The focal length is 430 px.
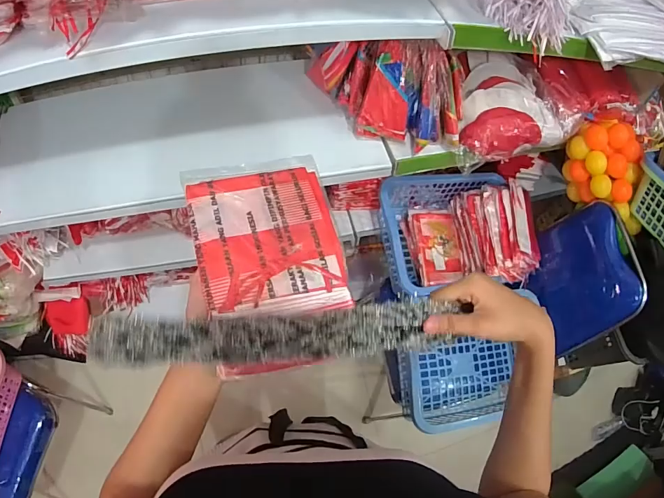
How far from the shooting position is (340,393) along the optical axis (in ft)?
4.656

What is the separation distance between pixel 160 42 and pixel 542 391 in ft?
1.934

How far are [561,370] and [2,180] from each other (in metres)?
1.639

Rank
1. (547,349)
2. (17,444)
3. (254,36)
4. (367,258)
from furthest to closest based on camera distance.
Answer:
(367,258), (17,444), (254,36), (547,349)

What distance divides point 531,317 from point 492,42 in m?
0.465

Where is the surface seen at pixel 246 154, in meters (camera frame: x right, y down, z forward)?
(-0.180, -0.199, 0.884)

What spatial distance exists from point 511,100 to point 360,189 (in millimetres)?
453

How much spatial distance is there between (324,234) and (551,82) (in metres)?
0.844

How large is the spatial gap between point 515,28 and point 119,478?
0.822m

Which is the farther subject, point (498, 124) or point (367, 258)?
point (367, 258)

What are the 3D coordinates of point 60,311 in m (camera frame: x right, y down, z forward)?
(-0.878, 0.230, 1.205)

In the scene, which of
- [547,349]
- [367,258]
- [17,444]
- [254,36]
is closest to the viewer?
[547,349]

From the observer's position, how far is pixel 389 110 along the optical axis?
0.838m

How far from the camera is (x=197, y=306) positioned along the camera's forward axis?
0.376 metres

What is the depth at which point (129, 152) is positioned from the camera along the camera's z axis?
84.8 centimetres

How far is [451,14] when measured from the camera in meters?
0.589

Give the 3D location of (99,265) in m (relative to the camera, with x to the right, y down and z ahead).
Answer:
(-0.628, 0.056, 1.052)

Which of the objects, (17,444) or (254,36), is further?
(17,444)

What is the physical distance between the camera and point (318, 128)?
906 millimetres

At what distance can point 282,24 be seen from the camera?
0.509m

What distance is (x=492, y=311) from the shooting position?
0.387 m

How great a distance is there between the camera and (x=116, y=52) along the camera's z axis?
0.452 meters

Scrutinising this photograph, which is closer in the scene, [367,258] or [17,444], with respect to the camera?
[17,444]
